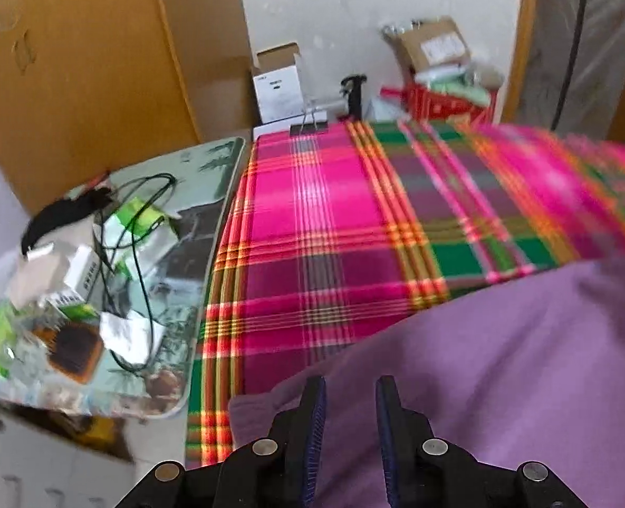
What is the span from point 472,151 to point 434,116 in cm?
64.5

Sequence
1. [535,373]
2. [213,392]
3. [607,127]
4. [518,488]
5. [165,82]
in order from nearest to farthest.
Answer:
[518,488] → [535,373] → [213,392] → [165,82] → [607,127]

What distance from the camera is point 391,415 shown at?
84 millimetres

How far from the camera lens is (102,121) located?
24.79 inches

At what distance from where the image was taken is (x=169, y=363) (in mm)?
344

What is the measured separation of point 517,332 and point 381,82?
1.127 m

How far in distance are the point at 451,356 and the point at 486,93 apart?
925 millimetres

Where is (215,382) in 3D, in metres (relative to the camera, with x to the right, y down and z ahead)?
(-0.066, 0.082, 0.194)

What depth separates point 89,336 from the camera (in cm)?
37.5

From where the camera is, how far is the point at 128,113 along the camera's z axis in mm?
626

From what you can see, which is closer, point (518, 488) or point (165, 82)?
point (518, 488)

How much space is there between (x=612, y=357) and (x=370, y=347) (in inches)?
6.93

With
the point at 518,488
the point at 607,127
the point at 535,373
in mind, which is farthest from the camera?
the point at 607,127

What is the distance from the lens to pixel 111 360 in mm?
353

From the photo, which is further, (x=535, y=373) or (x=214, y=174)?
(x=214, y=174)

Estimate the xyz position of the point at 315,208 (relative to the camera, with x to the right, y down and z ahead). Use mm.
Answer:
(2, -42, 296)

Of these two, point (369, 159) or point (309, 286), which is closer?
point (309, 286)

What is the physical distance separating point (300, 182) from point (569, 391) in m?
0.299

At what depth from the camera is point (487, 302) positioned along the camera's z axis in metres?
0.188

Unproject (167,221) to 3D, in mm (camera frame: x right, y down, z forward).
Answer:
(-224, -55, 463)

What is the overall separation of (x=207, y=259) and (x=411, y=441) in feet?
1.363

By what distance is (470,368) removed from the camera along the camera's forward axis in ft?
0.542

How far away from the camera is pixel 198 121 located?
2.264 feet
